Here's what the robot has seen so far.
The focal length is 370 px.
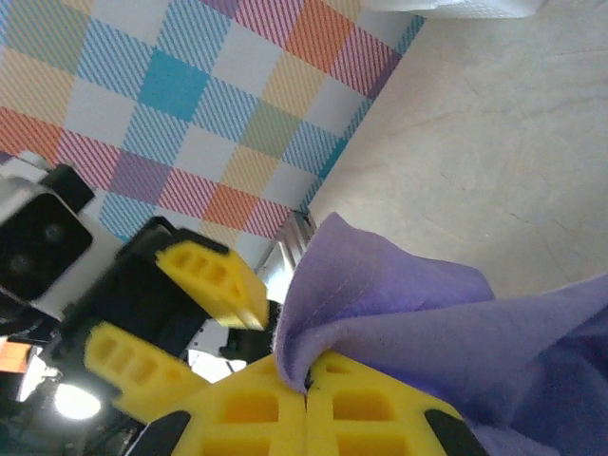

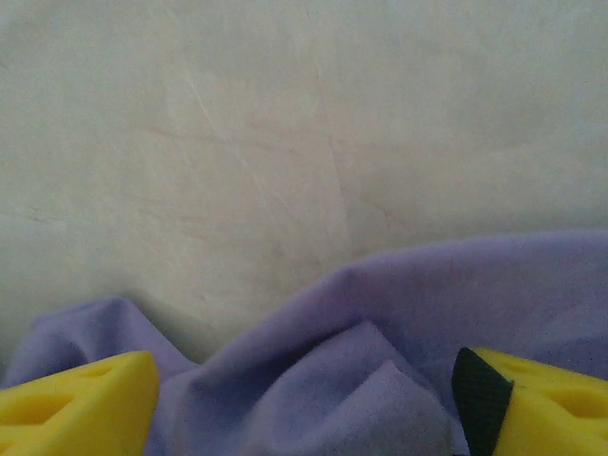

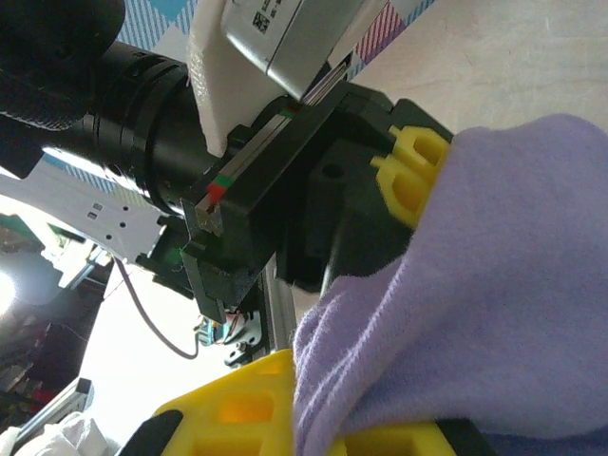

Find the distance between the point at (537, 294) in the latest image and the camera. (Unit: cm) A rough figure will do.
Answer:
7 cm.
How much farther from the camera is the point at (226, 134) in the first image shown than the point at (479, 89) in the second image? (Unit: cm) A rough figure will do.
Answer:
53 cm.
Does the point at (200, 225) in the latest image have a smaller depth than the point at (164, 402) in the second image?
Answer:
Yes.
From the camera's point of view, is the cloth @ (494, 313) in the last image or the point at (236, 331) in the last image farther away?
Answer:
The point at (236, 331) in the last image.
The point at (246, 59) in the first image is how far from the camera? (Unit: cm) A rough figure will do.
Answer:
59 cm.
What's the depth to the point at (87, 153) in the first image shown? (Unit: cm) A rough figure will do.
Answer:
61 cm.
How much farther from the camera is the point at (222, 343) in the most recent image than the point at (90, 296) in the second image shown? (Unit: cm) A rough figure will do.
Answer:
32 cm.
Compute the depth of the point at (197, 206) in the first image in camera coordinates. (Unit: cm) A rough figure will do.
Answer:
72 cm.
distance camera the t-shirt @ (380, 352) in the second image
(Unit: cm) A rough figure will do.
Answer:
10 cm.
